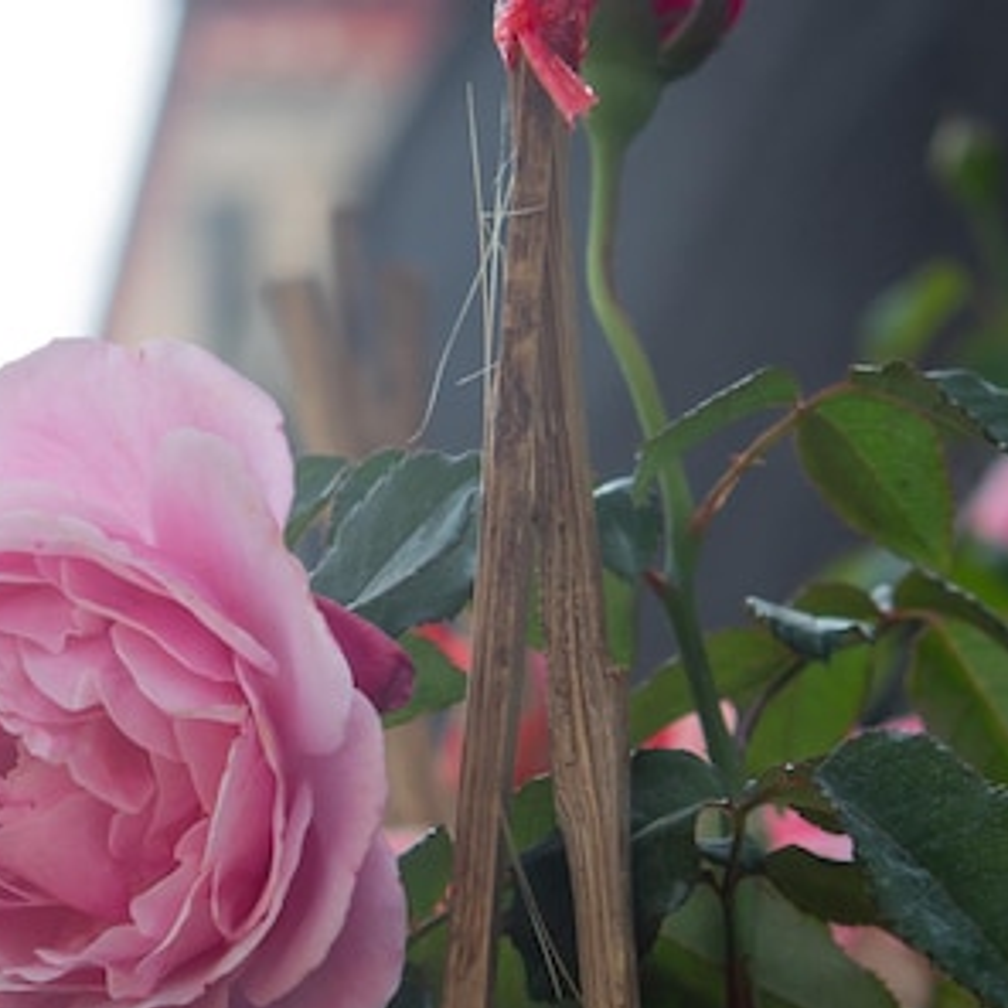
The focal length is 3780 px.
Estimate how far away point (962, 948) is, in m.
0.540
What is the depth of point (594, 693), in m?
0.547
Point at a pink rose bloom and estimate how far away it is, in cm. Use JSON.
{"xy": [83, 737], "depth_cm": 54.8}
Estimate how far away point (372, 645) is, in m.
0.557
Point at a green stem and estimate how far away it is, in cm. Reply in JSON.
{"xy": [669, 475], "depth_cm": 61.1}
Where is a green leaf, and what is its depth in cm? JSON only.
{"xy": [958, 873], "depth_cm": 54.8}
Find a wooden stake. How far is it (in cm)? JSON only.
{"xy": [590, 836], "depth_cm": 54.2}
